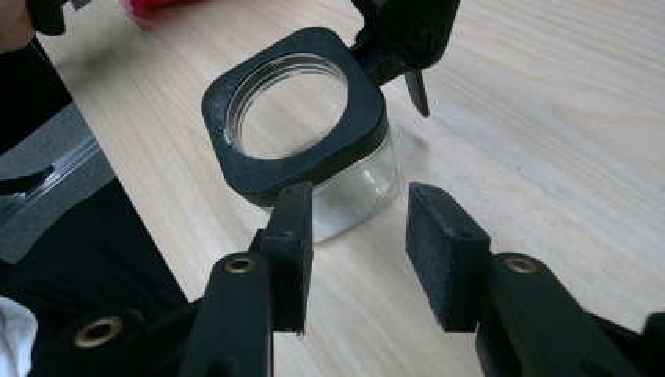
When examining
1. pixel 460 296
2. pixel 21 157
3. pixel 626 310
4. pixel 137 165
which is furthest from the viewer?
pixel 21 157

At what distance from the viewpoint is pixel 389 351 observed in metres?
0.175

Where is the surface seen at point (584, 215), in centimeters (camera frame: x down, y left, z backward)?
(1.4, -13.1, -17.6)

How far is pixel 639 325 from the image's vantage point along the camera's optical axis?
0.153 metres

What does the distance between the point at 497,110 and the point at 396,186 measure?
85mm

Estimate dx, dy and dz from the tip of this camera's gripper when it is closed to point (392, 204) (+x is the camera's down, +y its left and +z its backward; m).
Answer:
(0.003, -0.028, -0.092)

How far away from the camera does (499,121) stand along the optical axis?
0.686ft

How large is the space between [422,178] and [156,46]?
11.52 inches

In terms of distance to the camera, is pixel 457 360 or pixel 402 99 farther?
pixel 402 99

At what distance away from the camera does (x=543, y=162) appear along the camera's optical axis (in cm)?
19.3

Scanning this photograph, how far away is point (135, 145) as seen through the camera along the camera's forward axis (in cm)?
28.4

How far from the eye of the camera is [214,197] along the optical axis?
24.2 cm

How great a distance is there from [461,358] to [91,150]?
1497mm

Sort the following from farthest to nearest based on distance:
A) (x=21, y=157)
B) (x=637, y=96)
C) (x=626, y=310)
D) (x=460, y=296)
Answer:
(x=21, y=157), (x=637, y=96), (x=626, y=310), (x=460, y=296)

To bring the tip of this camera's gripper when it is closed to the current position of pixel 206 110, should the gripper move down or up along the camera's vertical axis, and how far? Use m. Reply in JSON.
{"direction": "up", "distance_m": 0.043}

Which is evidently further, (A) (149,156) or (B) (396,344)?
(A) (149,156)

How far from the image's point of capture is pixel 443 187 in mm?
202

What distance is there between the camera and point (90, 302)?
32.9 cm

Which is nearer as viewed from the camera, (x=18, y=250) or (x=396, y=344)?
(x=396, y=344)

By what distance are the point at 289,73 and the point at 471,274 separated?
0.134 meters

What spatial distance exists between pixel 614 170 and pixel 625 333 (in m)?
0.159

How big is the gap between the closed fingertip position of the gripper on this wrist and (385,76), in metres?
0.068

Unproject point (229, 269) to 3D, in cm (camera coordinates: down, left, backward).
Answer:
(1.6, 2.1, -6.9)

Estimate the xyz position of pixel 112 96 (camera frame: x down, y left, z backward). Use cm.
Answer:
(-8.6, 20.7, -31.9)

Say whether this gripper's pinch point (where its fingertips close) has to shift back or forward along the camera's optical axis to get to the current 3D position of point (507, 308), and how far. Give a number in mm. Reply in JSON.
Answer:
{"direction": "back", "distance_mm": 52}

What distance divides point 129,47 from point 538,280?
1.328 feet

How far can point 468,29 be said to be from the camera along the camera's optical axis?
0.244m
